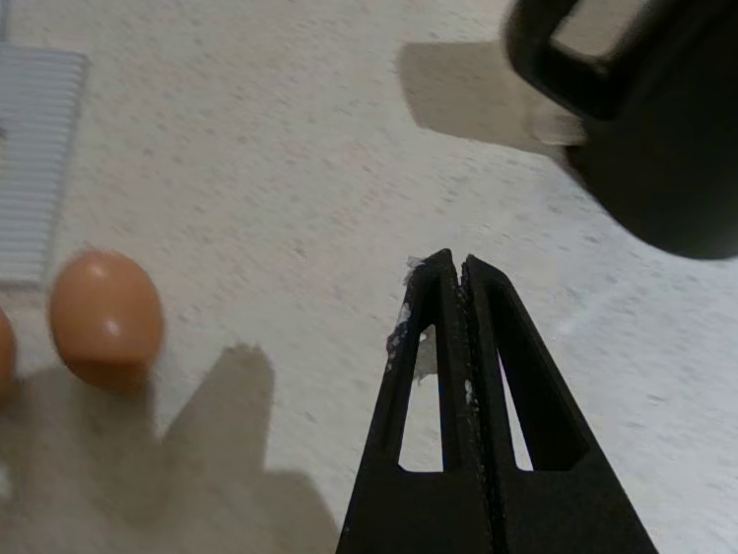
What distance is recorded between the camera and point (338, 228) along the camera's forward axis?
0.31m

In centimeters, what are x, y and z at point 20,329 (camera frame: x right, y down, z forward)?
(-15.2, 2.3, 28.4)

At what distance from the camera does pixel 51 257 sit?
29.5 centimetres

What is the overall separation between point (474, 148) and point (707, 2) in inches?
5.17

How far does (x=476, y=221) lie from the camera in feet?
1.04

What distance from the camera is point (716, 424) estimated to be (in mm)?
290

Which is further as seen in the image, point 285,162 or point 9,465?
point 285,162

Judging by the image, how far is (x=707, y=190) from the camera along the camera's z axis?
0.28 m

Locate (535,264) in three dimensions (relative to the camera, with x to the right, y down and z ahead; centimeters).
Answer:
(8.3, -0.6, 31.3)

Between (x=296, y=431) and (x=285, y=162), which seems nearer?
(x=296, y=431)

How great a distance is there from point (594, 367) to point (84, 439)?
23.0cm

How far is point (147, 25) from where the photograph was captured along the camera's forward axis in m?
0.34

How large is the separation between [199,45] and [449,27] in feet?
0.45

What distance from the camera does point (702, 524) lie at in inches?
10.77

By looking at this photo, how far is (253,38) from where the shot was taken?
0.34 m

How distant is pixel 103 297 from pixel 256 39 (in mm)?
168

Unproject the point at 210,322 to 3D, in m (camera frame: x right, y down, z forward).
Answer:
(-0.071, 0.021, 0.291)

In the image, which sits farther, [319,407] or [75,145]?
[75,145]

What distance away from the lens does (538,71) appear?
0.27 metres

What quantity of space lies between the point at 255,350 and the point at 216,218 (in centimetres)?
6.8

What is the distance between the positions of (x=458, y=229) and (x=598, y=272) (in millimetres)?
73
